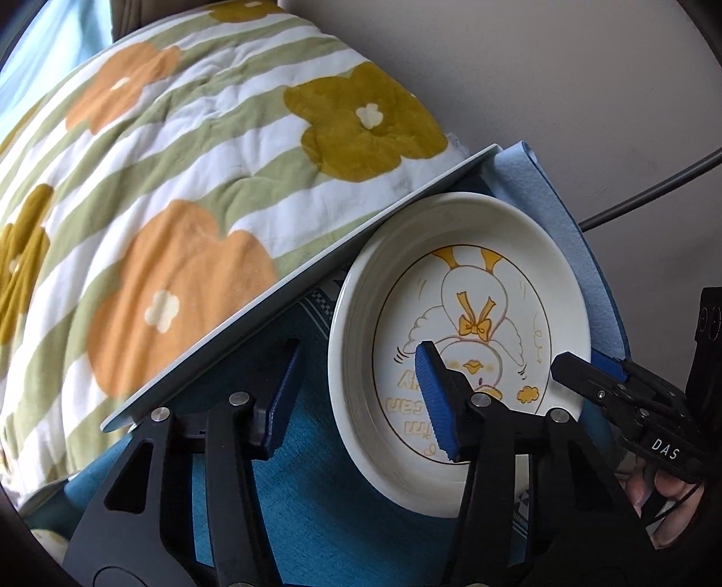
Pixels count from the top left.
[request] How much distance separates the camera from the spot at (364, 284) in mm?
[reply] 106 mm
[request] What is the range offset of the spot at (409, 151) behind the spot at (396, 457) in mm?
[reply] 267 mm
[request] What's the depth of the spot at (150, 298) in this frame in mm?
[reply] 242 mm
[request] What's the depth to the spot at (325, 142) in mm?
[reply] 350 mm
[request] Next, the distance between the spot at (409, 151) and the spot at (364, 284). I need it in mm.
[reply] 329 mm
